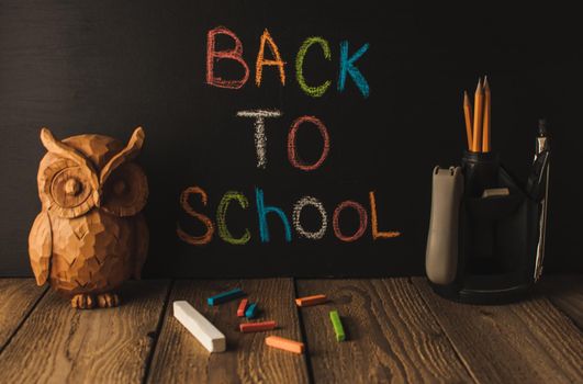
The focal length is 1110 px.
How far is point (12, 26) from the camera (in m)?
0.982
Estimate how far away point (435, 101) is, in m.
0.998
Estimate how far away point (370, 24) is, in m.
0.985
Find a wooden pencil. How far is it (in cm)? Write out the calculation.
Location: (478, 119)
Opposite edges: (477, 151), (479, 79)
Apparent span = sqrt((479 - 477)^2 + (151 - 79)^2) = 72 px
Physical span ≈ 6.2 cm
Distance from the camera = focal length * physical span / apparent span = 1110 * 6.2 / 72 = 95.6 cm
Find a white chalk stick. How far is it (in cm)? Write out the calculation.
Location: (200, 327)
Opposite edges: (175, 302), (224, 350)
Apparent span = sqrt((224 - 175)^2 + (350 - 302)^2) = 69 px
Physical span ≈ 5.5 cm
Distance from the camera = focal length * physical span / apparent span = 1110 * 5.5 / 69 = 88.5 cm
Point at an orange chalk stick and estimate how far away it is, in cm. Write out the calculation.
Location: (284, 343)
Opposite edges: (266, 339), (303, 349)
Apparent span = sqrt((303 - 266)^2 + (349 - 339)^2) = 38 px
Physical span ≈ 3.0 cm
Distance from the camera = focal length * physical span / apparent span = 1110 * 3.0 / 38 = 87.6 cm
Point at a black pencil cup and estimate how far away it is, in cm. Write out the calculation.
Location: (492, 236)
Opposite edges: (491, 303), (494, 153)
Apparent span = sqrt((494 - 491)^2 + (303 - 153)^2) = 150 px
Physical span ≈ 12.9 cm
Distance from the camera = focal length * physical span / apparent span = 1110 * 12.9 / 150 = 95.5 cm
